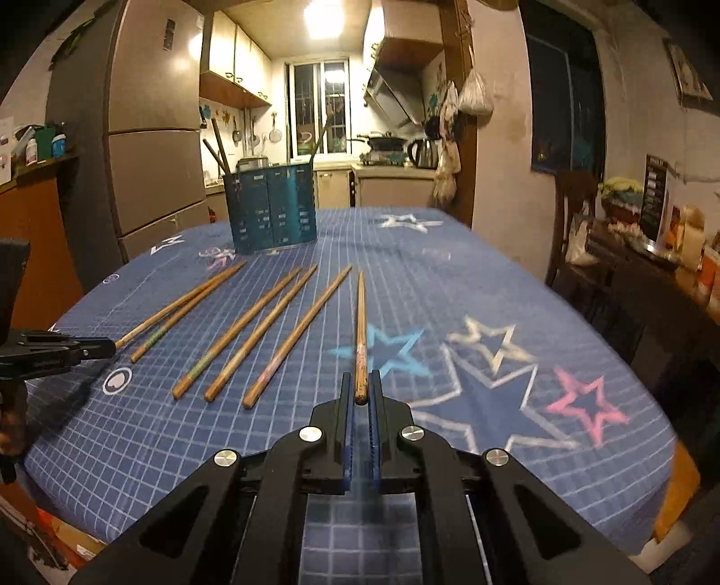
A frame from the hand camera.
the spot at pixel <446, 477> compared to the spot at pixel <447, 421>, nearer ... The spot at pixel <446, 477>.
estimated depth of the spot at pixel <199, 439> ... 136 millimetres.
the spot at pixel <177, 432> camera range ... 139 millimetres.
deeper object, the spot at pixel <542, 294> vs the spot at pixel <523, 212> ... The spot at pixel <523, 212>.
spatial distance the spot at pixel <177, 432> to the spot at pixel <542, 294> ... 378 millimetres.
